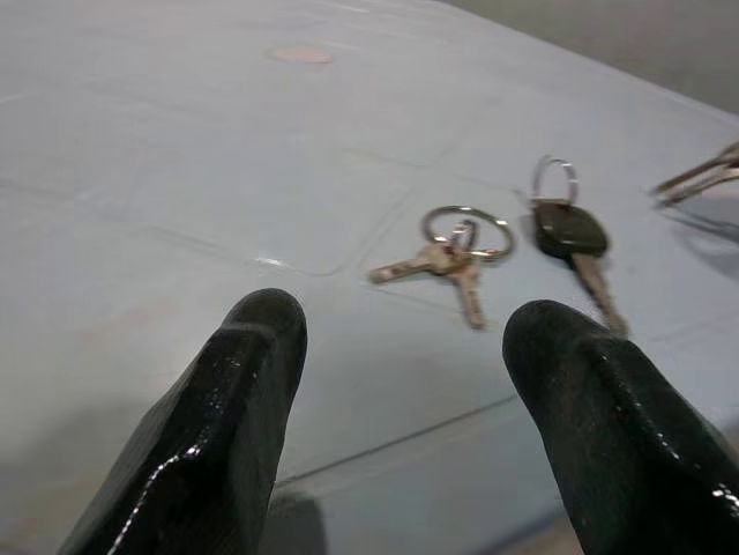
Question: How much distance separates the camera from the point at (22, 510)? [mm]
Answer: 101 millimetres

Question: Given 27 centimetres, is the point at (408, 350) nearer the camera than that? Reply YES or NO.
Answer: YES

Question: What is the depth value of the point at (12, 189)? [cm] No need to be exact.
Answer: 19 centimetres

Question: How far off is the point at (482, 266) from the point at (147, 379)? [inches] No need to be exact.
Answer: 5 inches

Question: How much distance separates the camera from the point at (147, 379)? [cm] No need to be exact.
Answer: 13 centimetres

